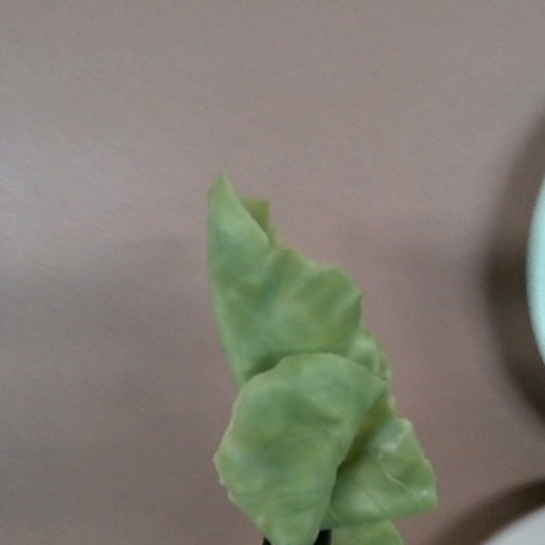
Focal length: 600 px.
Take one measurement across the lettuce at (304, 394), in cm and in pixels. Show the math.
Real span ~ 4.2 cm
Endpoints: (230, 424), (388, 361)
Span in pixels = sqrt((388 - 230)**2 + (424 - 361)**2) = 170 px
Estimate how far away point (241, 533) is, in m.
0.286
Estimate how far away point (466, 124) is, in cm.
25.1
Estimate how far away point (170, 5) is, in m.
0.240
